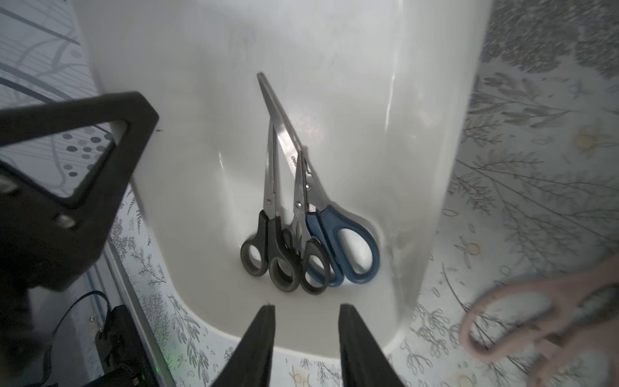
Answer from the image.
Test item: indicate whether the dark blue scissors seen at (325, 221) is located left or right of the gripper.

right

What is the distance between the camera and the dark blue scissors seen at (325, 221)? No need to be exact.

0.17 meters

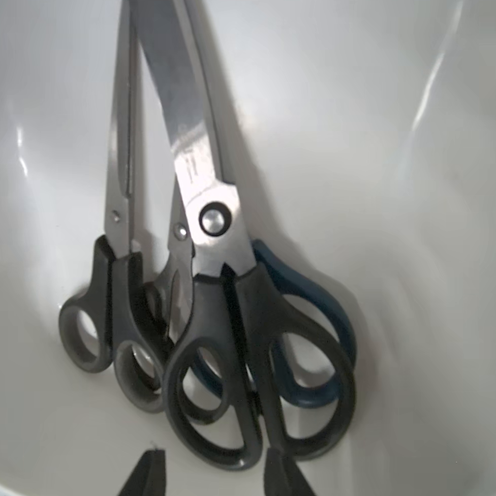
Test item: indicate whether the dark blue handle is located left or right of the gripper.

right

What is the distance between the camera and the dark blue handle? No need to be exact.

0.11 meters

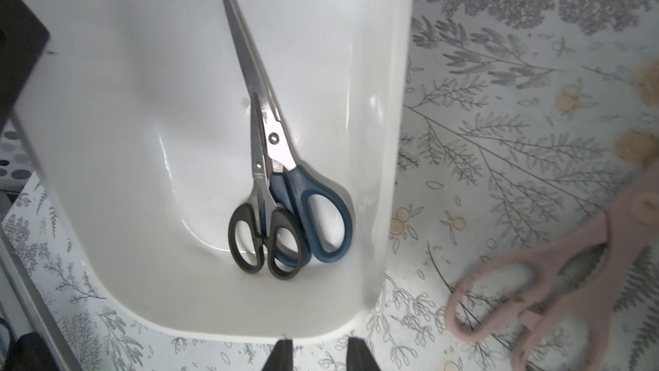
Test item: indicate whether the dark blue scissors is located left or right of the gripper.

left

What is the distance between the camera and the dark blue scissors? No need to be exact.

0.17 meters

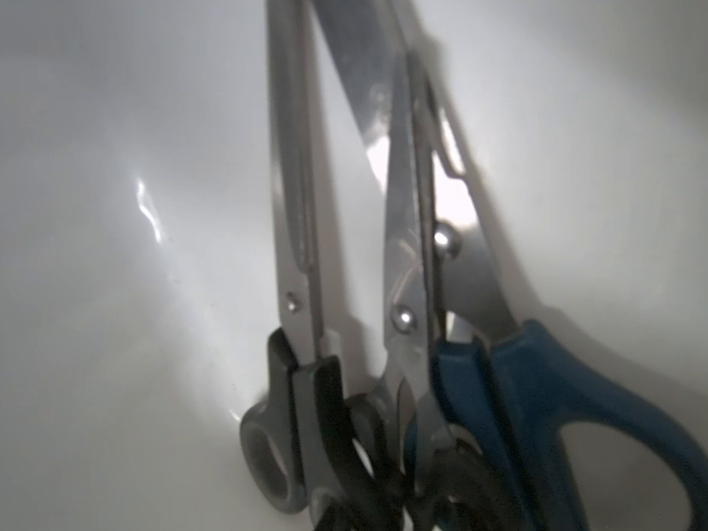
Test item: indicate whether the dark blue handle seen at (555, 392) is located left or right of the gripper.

right

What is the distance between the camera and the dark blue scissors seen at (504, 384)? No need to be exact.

0.08 meters

